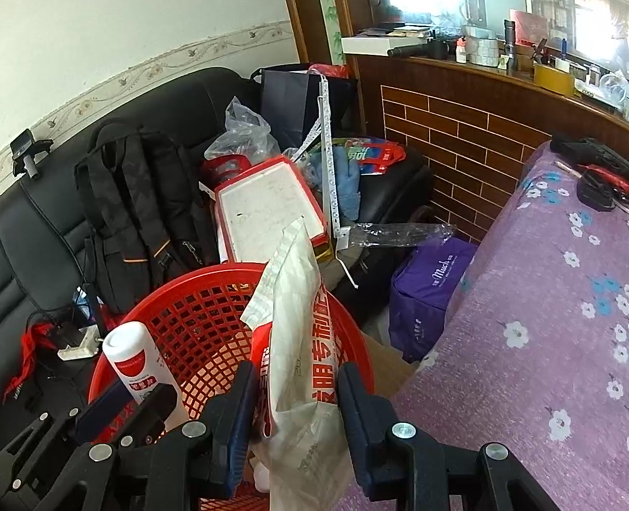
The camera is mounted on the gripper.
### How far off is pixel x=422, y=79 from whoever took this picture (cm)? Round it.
~78 cm

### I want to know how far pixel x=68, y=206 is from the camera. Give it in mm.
~712 mm

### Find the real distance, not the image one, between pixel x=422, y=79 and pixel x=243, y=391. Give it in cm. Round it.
~95 cm

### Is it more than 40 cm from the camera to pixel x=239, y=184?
yes

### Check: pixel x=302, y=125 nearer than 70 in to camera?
yes

